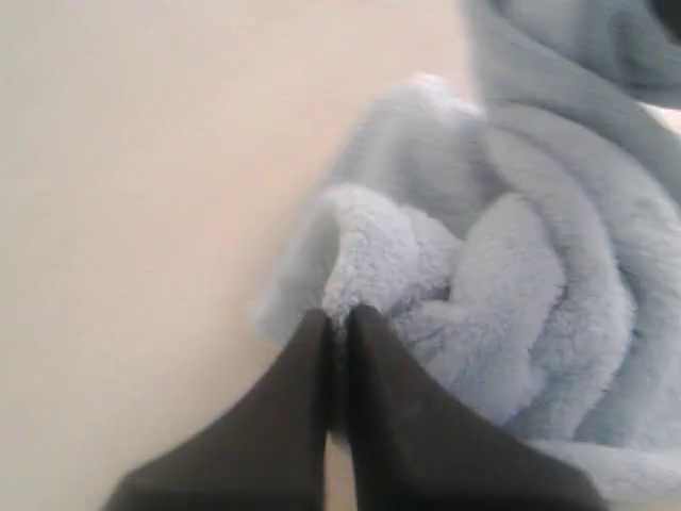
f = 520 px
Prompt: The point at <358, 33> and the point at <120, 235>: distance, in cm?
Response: 18.8 cm

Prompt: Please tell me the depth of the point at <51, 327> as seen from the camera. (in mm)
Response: 228 mm

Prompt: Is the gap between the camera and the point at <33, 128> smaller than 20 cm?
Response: No

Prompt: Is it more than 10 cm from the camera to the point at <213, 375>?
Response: Yes

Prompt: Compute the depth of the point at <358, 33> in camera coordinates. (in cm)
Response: 32.8 cm

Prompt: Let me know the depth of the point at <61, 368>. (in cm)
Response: 22.2 cm

